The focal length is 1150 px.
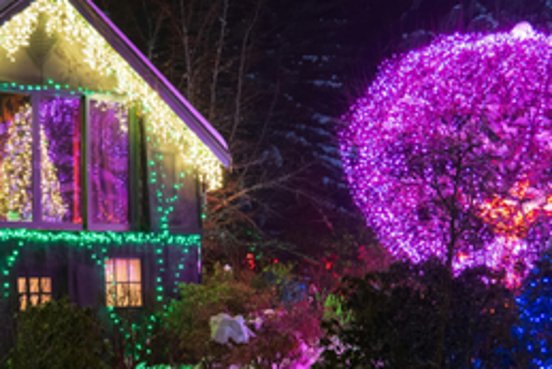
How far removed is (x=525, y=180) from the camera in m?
23.7

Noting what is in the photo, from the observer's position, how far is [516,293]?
43.5ft

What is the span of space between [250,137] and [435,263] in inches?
810

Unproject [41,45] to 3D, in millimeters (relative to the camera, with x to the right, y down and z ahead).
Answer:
(-3429, -2016, 17075)

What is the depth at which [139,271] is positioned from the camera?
60.1 feet

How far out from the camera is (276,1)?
3247 cm

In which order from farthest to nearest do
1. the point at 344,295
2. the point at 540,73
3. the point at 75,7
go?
the point at 540,73
the point at 75,7
the point at 344,295

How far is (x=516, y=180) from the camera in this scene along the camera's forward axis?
78.1ft

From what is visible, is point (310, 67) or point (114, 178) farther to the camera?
point (310, 67)

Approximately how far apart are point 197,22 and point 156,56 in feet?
4.18

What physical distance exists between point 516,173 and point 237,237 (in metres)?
6.96

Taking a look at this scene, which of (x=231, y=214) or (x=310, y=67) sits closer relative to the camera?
(x=231, y=214)

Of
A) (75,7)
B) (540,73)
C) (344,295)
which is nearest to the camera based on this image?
(344,295)

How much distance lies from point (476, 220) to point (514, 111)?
18.6 ft

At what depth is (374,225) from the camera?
25.9 meters

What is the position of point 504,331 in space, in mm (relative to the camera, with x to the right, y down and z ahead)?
(2263, 1457, 11315)

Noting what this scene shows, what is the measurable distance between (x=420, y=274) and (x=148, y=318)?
252 inches

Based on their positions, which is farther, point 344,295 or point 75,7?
point 75,7

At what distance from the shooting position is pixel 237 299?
60.2 feet

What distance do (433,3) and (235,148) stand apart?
9.75m

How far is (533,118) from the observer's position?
24003mm

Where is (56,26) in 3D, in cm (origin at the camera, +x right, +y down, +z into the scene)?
(-321, -230, 1711)

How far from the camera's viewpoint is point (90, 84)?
57.9ft
